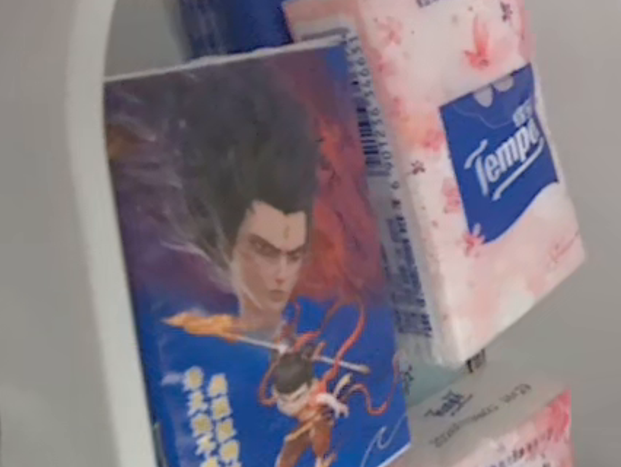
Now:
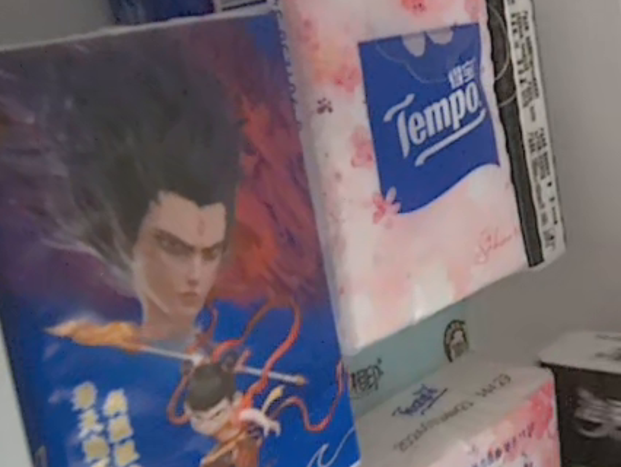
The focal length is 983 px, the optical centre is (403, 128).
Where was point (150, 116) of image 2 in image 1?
[253, 130]
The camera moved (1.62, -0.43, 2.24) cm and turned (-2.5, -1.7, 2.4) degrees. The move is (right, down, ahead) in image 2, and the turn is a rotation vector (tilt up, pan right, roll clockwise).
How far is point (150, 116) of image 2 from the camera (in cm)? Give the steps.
In image 1: (253, 130)
Lens distortion: small
Without the rotation = (253, 130) rotated by (2.5, 1.7, -2.4) degrees = (282, 93)
Shift in x = 282 − 150 = 132 px
Pixels from centre = 282 − 403 = -121 px
Depth = (focal length × move right − pixels from centre × move ahead) ÷ shift = (983 × 1.62 − (-121) × 2.24) ÷ 132 = (1592.46 − (-271.04)) ÷ 132 = 1863.5 ÷ 132 = 14.1 cm
